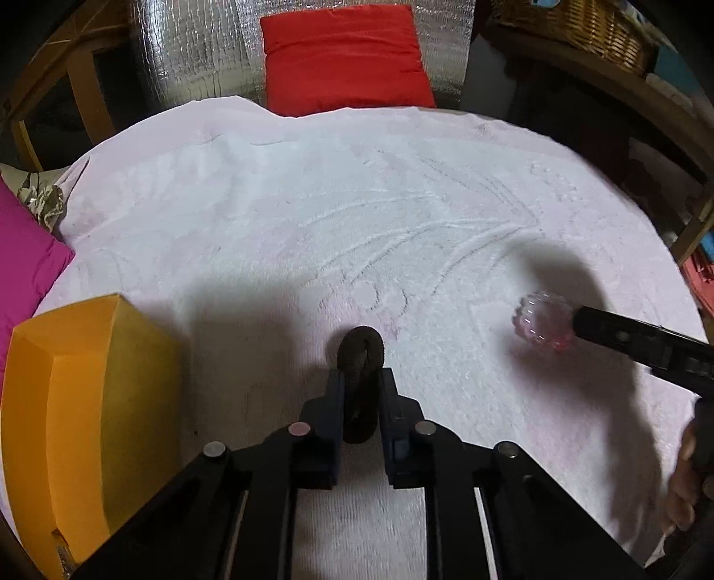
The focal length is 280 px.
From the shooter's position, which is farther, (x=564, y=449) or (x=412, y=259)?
(x=412, y=259)

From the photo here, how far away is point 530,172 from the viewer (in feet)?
0.895

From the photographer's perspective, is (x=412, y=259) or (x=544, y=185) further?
(x=544, y=185)

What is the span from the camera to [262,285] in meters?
0.175

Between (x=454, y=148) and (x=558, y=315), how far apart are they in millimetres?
250

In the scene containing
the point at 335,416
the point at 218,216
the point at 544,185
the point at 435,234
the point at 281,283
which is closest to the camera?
the point at 335,416

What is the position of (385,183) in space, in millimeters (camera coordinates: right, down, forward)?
(28, -116, 239)

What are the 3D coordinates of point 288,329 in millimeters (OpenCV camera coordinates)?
(-40, 13, 157)

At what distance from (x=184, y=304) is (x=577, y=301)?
0.969ft

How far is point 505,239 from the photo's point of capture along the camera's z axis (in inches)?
7.63

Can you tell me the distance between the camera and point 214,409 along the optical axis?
0.133 m

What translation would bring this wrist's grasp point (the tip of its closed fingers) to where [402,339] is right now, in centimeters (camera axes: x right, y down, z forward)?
(2.6, -1.6, 2.0)

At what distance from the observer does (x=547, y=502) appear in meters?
0.043

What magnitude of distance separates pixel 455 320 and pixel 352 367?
7.1 cm

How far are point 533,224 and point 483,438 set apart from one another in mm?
197

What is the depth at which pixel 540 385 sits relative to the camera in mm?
132

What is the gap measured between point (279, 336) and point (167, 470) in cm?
10.2

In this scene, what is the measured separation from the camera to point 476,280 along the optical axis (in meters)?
0.170

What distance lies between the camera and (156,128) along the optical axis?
308mm

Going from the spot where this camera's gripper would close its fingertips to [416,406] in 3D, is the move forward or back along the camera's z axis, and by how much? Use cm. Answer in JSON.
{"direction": "back", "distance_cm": 3.7}

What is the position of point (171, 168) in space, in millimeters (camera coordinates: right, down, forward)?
(-265, -198, 291)

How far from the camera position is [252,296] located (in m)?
0.170

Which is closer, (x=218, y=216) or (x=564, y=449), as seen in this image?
(x=564, y=449)

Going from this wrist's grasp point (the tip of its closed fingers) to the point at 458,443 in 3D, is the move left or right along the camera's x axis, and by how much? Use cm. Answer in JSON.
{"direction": "right", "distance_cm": 3.0}

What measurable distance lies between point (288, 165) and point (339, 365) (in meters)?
0.242

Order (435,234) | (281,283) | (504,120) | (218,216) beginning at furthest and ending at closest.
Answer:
(504,120) → (218,216) → (435,234) → (281,283)

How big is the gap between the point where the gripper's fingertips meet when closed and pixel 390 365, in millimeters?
22
